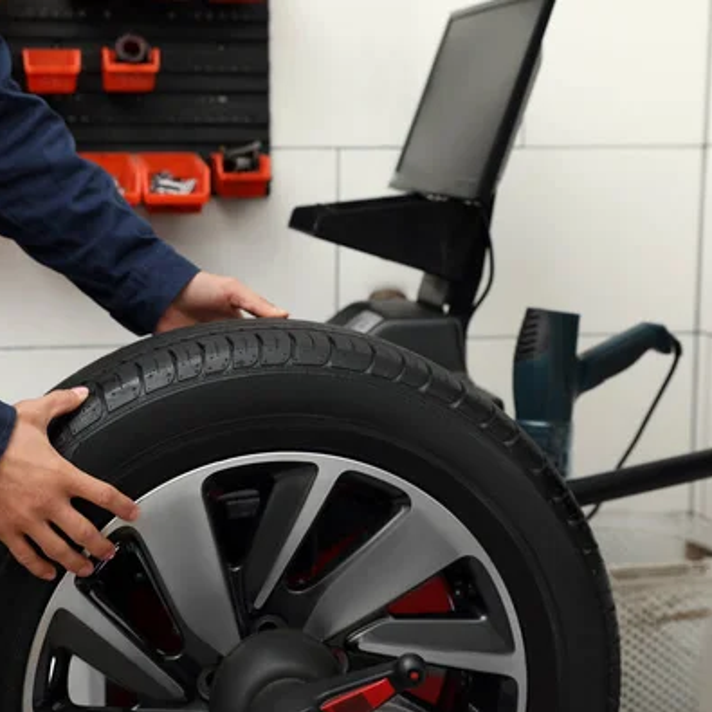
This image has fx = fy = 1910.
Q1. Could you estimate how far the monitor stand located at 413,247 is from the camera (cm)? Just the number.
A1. 256.5

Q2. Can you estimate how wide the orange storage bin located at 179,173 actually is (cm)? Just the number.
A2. 10.4

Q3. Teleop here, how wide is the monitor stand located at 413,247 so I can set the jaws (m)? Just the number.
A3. 0.276

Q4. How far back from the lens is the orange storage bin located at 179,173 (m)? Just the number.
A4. 2.928

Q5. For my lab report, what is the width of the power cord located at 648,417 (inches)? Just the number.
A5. 0.3

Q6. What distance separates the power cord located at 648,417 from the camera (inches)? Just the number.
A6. 113.6

